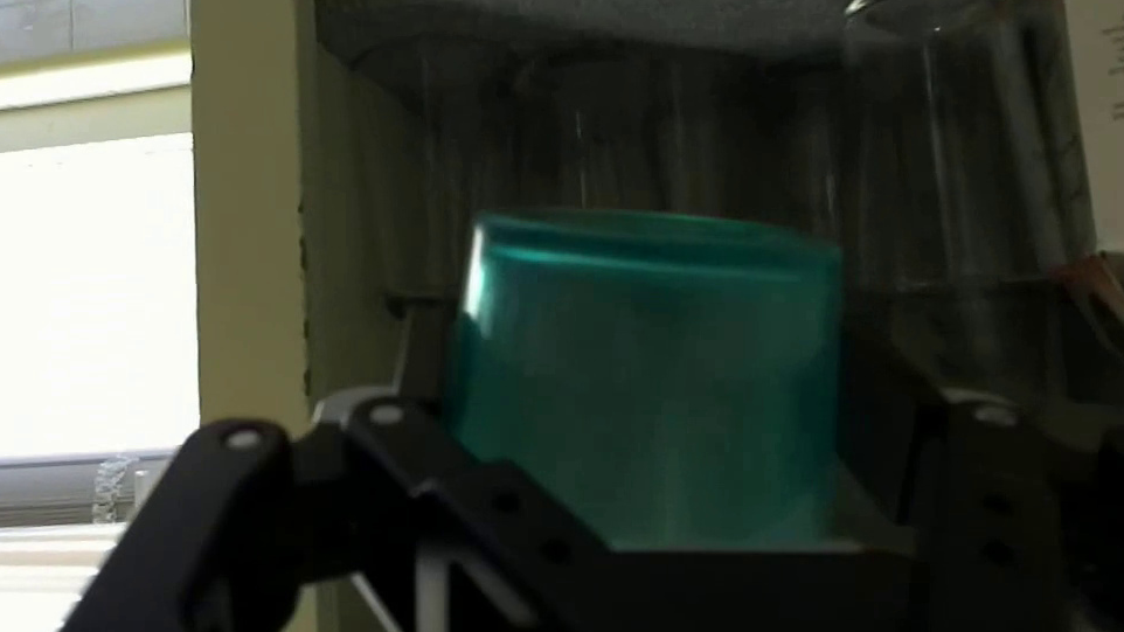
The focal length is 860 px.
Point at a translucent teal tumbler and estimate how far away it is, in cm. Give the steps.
Location: (646, 347)
Opposite edges: (452, 373), (837, 389)
Span in pixels = √((837 − 452)² + (389 − 373)²) = 385 px
Physical span ≈ 6.4 cm
Depth = focal length × physical span ÷ span in pixels = 860 × 6.4 ÷ 385 = 14.3 cm
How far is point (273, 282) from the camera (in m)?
0.325
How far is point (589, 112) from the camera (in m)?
0.467
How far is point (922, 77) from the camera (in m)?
0.412
